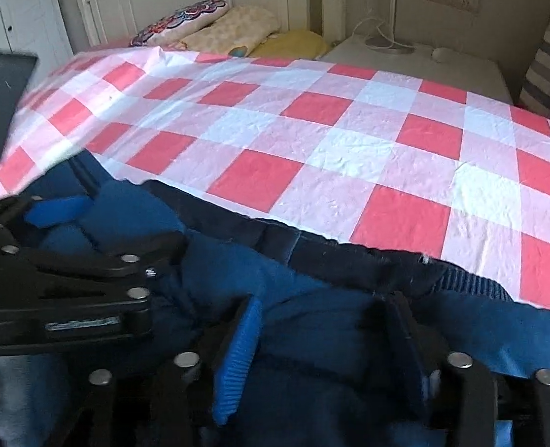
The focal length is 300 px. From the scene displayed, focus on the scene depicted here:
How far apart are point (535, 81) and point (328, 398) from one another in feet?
2.609

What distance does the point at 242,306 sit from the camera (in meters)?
0.104

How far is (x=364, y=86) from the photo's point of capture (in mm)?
301

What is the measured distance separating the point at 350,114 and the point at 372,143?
5.0cm

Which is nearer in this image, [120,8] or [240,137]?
[240,137]

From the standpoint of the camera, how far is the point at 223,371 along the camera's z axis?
0.073m

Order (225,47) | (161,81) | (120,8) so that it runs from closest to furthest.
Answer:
(161,81) < (225,47) < (120,8)

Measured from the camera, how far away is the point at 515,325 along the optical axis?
0.288ft

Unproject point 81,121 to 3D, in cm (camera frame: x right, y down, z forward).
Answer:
(-28.6, -14.2, 35.2)

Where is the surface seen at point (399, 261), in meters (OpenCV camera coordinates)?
(0.061, 0.019, 0.139)

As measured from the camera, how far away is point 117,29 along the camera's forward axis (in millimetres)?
1182

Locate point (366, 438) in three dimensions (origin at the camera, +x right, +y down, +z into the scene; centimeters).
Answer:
(2.8, 7.4, 8.0)

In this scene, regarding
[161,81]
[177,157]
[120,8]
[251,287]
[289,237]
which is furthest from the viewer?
[120,8]

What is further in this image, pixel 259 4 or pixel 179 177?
pixel 259 4

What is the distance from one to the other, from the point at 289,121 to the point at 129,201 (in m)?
0.164

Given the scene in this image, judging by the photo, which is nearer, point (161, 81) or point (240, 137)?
point (240, 137)

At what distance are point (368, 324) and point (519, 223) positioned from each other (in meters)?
0.152

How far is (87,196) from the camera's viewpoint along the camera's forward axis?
0.202 m

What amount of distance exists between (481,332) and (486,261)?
81mm

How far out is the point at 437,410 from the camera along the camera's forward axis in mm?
56

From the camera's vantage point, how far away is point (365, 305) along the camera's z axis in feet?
0.373

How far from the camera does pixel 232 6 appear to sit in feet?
2.940

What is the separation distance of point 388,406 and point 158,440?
0.076 metres
